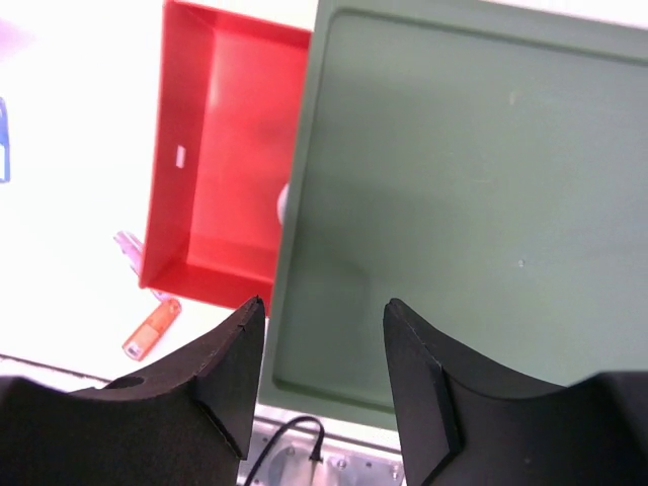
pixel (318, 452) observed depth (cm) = 44
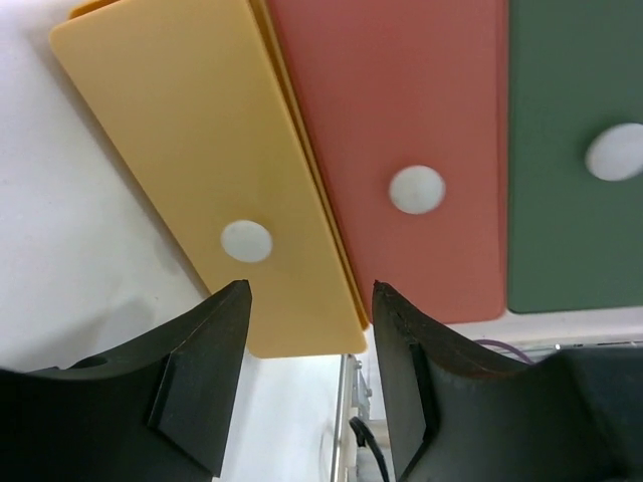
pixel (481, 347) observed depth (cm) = 8
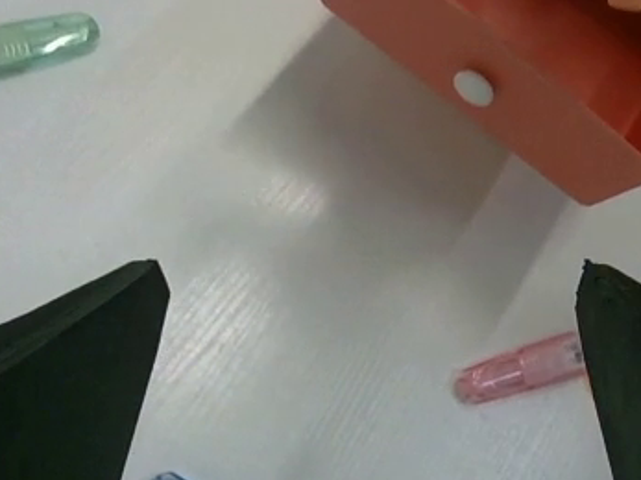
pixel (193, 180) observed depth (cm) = 41
